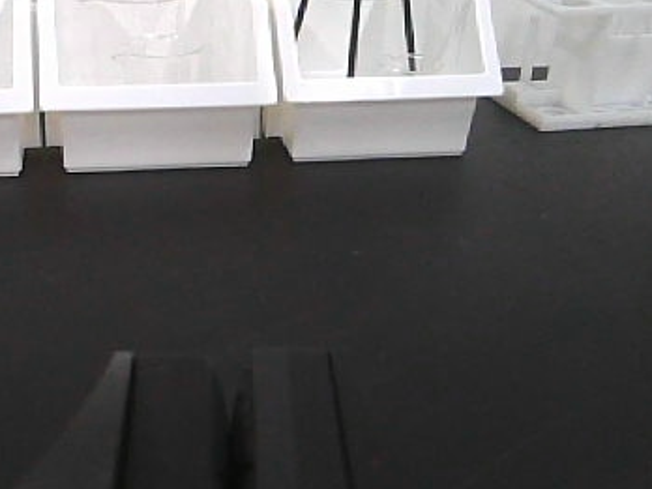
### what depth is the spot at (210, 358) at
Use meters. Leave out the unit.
0.436

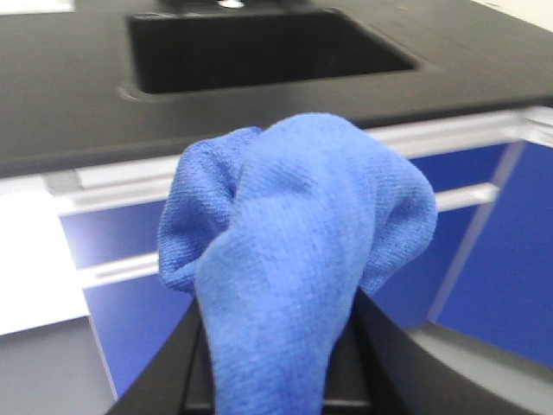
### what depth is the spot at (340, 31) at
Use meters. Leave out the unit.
1.039

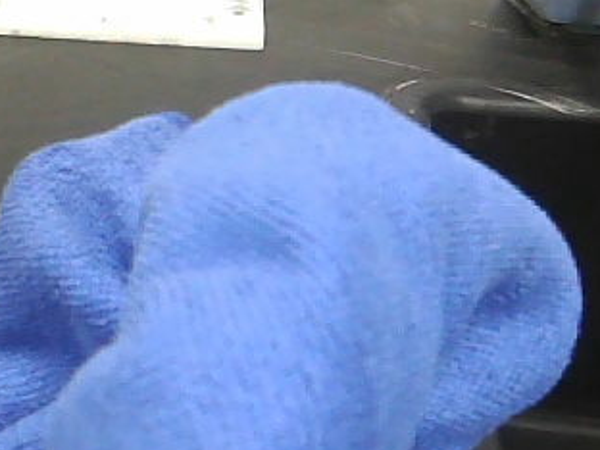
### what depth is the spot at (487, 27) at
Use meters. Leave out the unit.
0.720

